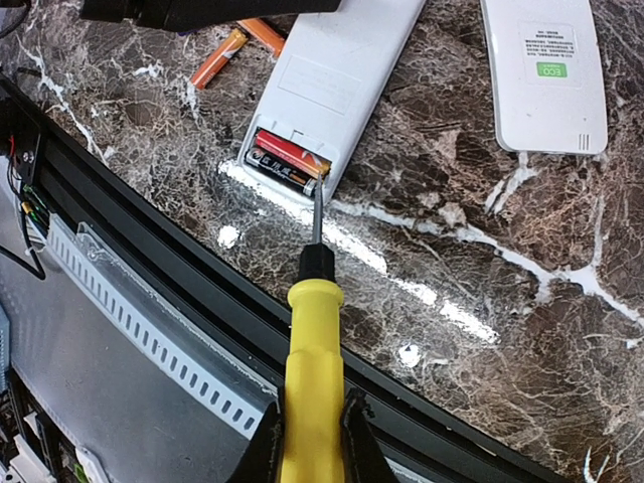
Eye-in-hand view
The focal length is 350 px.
Estimate how far from the lens pixel x=110, y=367 is. Measure in meters.
=> about 0.289 meters
Tell me if pixel x=486, y=362 is beyond 0.29 meters from the camera. True or false?
=> false
From the camera, how far is pixel x=97, y=68? Measure in meters.
=> about 0.221 meters
Work out how far pixel x=448, y=365 is from the camera's viewpoint. Measure in meters.
=> about 0.177 meters
Which one is more distant from the lens: pixel x=460, y=197 or pixel x=64, y=430?
=> pixel x=64, y=430
Find the distance between pixel x=119, y=110 and the camera. Measure in meters.
=> about 0.219 meters
